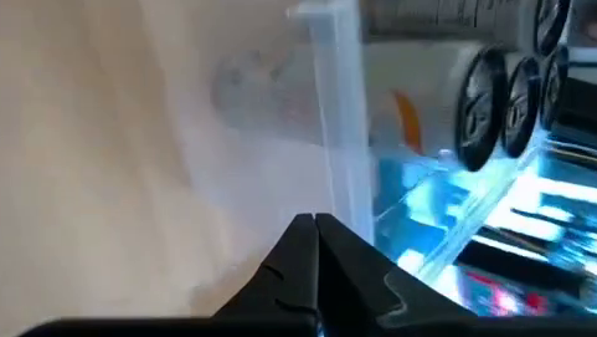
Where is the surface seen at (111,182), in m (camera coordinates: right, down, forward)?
(-0.103, 0.008, 0.217)

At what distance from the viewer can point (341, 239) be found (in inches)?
3.63

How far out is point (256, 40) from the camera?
0.273 metres

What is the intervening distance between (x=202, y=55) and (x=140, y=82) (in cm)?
4.5

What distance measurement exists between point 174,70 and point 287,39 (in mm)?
96

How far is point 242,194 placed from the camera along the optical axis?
29.3 cm

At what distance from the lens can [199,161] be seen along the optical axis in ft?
0.847

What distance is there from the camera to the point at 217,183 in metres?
0.274

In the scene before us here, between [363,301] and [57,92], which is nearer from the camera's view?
[363,301]

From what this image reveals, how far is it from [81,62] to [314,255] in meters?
0.170

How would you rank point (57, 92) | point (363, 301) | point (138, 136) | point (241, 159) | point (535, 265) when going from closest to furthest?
point (363, 301)
point (57, 92)
point (138, 136)
point (241, 159)
point (535, 265)

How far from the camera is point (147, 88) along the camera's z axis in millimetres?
221

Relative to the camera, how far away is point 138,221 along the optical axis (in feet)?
0.770

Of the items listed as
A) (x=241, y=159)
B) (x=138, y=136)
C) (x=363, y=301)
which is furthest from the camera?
(x=241, y=159)

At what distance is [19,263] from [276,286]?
18.2 centimetres

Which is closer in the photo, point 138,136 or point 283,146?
point 138,136

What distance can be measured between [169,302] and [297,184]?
136 millimetres

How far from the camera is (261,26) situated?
0.273m

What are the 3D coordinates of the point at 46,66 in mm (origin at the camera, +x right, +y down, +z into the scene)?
(-117, -47, 181)

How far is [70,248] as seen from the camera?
0.207 m

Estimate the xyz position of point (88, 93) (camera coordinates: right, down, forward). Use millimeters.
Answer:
(-106, -38, 198)

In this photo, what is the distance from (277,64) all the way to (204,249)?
141 millimetres

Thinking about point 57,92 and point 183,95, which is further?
point 183,95
